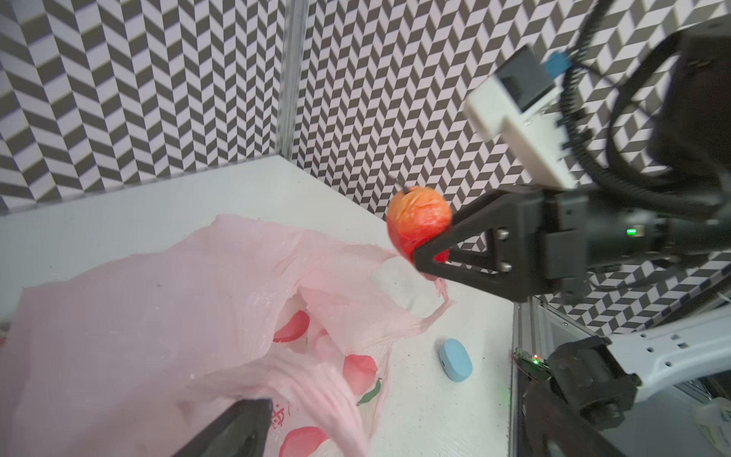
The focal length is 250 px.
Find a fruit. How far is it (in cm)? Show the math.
Location: (420, 213)
Edge pixels: (391, 240), (439, 194)
Size in pixels = sqrt((439 - 391)**2 + (240 - 194)**2) = 66 px
Physical size ~ 4.7 cm
Distance = focal length * physical size / size in pixels = 250 * 4.7 / 66 = 17.8 cm
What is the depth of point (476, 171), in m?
0.572
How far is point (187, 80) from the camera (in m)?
0.441
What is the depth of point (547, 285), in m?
0.159
